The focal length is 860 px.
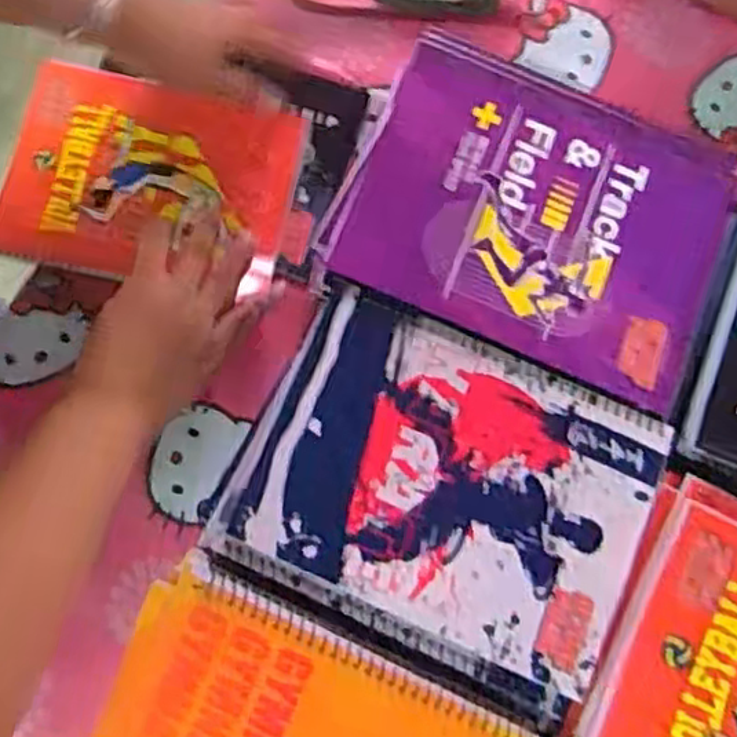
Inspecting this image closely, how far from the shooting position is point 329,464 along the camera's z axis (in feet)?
1.526

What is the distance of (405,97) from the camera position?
484mm

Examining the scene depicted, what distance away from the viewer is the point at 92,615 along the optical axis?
575 mm

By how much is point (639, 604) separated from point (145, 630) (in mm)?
254

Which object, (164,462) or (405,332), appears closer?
(405,332)

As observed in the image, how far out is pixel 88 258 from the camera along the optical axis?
564 mm

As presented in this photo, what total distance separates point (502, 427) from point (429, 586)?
9.0cm

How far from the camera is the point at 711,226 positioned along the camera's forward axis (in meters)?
0.503

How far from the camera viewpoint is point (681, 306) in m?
0.495

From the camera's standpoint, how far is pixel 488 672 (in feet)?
1.549

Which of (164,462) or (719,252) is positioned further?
(164,462)

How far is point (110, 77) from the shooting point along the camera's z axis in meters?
0.579

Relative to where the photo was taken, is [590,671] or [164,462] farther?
[164,462]

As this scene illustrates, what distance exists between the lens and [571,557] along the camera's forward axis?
1.562 ft

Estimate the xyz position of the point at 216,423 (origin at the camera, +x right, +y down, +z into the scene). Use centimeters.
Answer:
(-10.6, 3.5, 59.4)

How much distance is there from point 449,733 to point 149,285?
0.295m

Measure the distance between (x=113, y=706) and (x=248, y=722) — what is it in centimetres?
6.8

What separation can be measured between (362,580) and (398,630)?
31 mm

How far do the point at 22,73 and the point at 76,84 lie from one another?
778 millimetres

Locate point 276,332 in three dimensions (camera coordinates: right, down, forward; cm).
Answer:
(-6.4, -2.7, 57.6)

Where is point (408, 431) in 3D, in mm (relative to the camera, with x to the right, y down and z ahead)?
(19, 30, 472)
